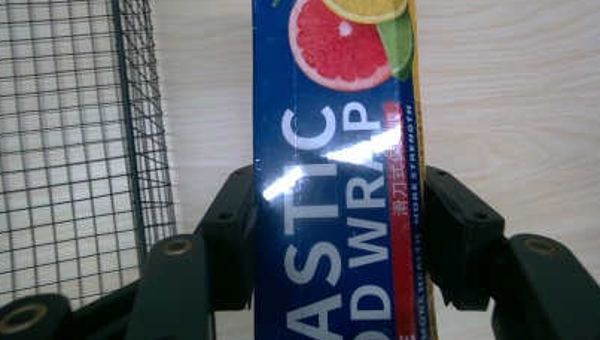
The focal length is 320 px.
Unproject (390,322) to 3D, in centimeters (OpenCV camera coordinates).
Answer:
(2.1, 3.5, 7.3)

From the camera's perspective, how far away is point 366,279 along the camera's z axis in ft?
0.245

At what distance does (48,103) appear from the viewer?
0.730ft

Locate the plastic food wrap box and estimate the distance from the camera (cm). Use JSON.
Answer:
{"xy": [335, 175], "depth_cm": 7.9}

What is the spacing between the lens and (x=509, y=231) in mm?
265

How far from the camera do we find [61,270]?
0.707ft

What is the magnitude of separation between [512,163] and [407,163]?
0.247 metres

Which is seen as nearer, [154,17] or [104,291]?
[104,291]

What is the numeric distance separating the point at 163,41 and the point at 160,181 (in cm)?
10.4

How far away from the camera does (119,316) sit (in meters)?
0.062

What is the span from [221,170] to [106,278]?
0.345 feet

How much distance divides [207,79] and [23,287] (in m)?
0.184

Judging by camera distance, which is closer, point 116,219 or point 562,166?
point 116,219

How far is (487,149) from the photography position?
0.882 ft

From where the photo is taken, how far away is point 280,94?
8.3 cm

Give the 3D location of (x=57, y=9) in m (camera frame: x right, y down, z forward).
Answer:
(-0.173, -0.114, 0.229)

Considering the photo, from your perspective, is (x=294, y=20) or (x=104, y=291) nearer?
(x=294, y=20)

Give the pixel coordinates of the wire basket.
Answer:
(70, 139)

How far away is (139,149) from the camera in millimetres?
229
